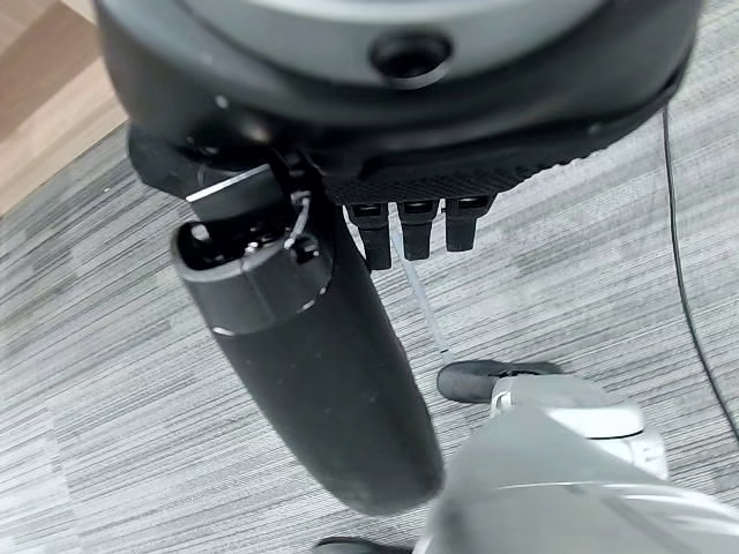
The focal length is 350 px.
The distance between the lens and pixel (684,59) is 5 centimetres.
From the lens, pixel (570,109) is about 5 centimetres away.
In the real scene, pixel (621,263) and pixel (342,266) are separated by 62 centimetres, point to point.
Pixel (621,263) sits 55 centimetres from the camera.
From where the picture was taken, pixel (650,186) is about 54 centimetres away.
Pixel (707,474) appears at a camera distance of 51 centimetres.
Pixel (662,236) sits 54 centimetres from the camera.
